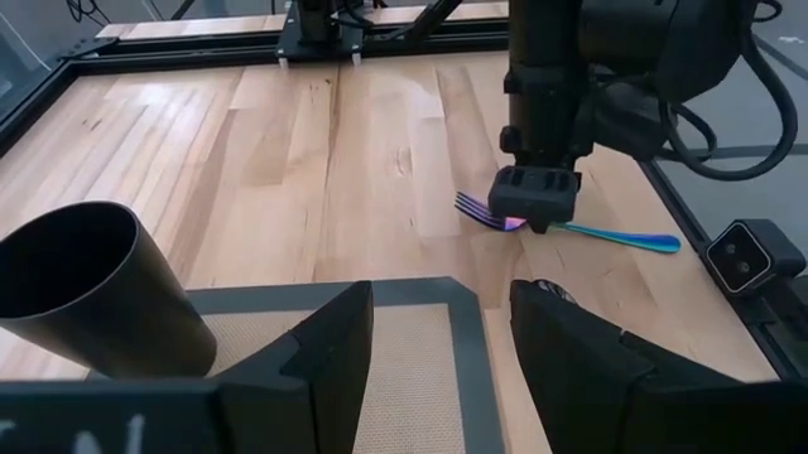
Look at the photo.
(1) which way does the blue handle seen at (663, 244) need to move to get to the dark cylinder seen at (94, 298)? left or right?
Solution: Left
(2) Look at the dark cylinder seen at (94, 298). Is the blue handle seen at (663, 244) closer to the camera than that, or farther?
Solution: Farther
